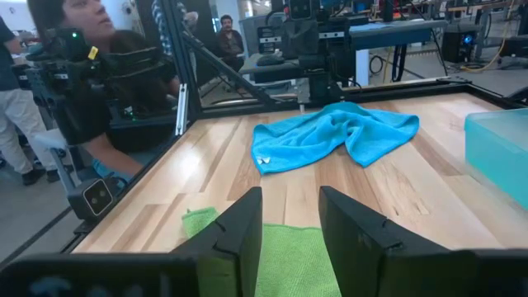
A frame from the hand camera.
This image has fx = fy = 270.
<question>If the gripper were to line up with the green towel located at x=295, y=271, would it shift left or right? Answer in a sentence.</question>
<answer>Compared with the jaws, the green towel located at x=295, y=271 is off to the right.</answer>
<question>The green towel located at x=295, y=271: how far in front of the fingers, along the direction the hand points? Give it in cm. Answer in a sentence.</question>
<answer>The forward offset of the green towel located at x=295, y=271 from the gripper's fingertips along the approach axis is 11.3 cm.</answer>
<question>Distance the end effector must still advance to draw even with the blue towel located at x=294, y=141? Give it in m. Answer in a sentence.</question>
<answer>Moving straight along its axis, the tool tip reaches the level of the blue towel located at x=294, y=141 after 0.388 m.</answer>
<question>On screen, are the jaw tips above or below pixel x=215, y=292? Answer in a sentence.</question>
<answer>The jaw tips appear above pixel x=215, y=292 in the image.</answer>
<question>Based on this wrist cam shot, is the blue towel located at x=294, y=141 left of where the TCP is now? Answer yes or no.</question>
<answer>No</answer>
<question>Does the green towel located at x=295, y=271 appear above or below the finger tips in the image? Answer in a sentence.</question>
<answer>The green towel located at x=295, y=271 appears below the finger tips in the image.</answer>
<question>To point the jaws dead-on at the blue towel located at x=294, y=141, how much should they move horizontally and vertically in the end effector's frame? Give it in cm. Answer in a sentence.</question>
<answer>The sideways and vertical offset from the gripper's axis to the blue towel located at x=294, y=141 is 4.4 cm right and 10.9 cm down.</answer>
